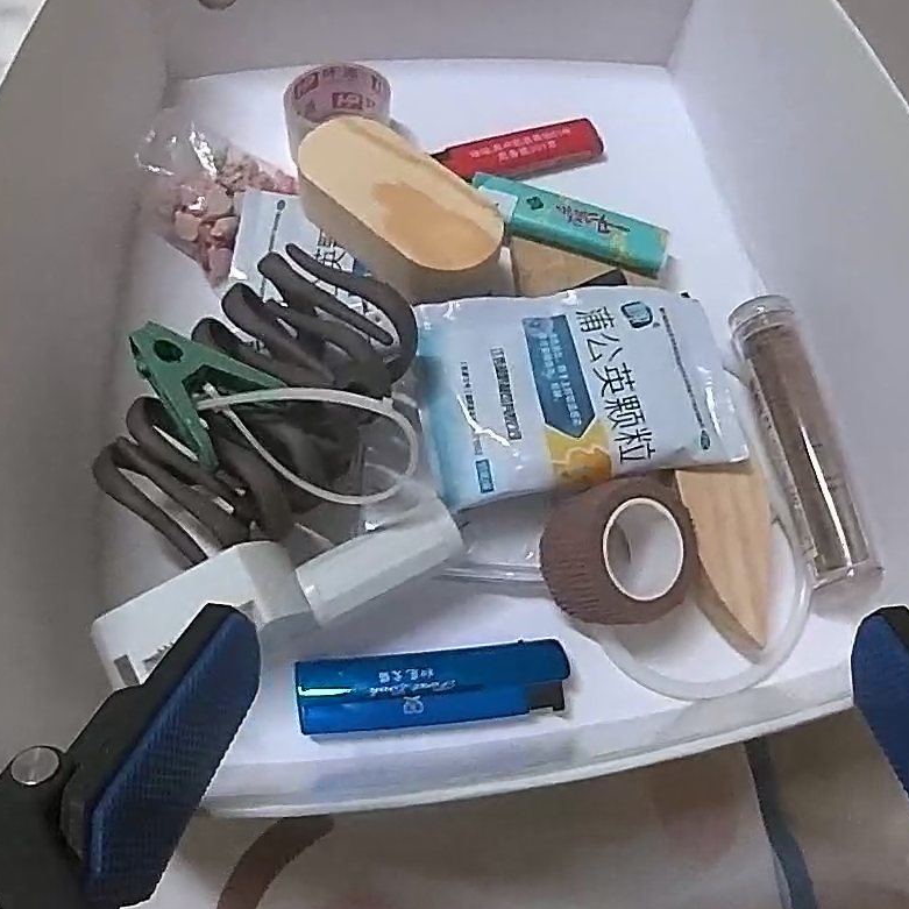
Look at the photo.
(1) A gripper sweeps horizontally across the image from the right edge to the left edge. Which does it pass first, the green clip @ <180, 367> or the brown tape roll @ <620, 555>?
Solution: the brown tape roll
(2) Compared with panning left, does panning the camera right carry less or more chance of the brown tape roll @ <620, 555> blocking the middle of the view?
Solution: more
